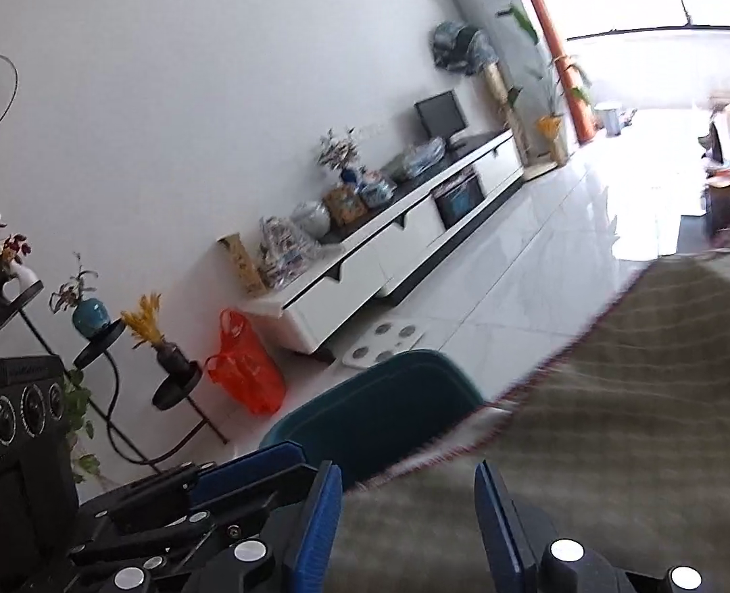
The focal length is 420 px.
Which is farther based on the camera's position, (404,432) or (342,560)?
(404,432)

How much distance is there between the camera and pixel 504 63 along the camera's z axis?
8.881 feet

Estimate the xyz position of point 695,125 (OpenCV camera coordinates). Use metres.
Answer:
(2.900, -1.756, 2.676)

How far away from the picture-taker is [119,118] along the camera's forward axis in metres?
1.416

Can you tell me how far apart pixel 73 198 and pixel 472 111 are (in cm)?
267.5

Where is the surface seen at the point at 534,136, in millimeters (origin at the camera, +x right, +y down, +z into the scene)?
(1268, -1303, 2893)

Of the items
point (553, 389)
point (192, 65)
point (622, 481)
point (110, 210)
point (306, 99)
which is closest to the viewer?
point (622, 481)

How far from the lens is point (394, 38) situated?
7.801 ft

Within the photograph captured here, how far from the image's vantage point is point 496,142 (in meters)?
2.497

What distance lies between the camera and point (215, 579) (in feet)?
0.196

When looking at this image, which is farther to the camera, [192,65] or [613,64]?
[613,64]

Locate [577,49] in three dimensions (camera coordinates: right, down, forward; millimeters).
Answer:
(2198, -2862, 3566)

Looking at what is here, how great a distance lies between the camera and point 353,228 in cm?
185.2

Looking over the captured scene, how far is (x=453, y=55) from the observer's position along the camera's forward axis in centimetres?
261.6

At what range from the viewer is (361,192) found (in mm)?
2022

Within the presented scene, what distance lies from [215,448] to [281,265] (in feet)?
2.711

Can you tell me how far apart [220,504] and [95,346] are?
1368mm

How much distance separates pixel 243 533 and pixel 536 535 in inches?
3.89

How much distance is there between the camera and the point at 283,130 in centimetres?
192.3

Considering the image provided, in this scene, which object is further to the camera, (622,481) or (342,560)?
(342,560)

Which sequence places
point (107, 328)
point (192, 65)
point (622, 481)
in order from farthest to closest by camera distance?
point (192, 65)
point (107, 328)
point (622, 481)

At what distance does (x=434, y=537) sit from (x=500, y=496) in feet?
0.282

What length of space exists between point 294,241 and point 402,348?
26.60 inches
